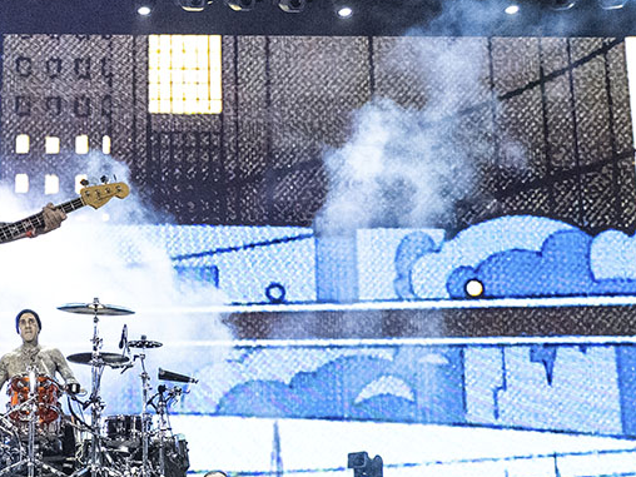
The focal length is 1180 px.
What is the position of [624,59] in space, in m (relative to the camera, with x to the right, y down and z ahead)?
(2.91, -1.71, 11.05)

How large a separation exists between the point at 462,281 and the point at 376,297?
0.80 metres

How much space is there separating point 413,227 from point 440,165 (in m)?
0.65

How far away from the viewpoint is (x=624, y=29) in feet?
36.4

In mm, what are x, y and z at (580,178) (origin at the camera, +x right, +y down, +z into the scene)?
(2477, -569, 10980)

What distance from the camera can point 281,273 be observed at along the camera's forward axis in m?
10.7

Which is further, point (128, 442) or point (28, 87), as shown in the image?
point (28, 87)

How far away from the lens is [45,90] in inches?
434

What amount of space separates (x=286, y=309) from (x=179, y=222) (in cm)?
126

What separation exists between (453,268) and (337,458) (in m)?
2.03

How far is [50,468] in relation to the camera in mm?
6311

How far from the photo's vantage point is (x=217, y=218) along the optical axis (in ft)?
35.7

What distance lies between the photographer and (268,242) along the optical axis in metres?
10.8

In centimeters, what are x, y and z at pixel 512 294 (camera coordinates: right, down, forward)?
(178, 52, 1065)

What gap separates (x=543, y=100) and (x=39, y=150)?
470cm

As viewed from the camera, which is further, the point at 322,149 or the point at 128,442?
the point at 322,149

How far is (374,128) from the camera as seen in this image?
11.1 metres

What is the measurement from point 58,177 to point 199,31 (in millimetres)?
1890

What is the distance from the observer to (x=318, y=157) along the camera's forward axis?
1103 centimetres

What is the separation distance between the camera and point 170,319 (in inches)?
415

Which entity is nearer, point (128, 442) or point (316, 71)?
point (128, 442)
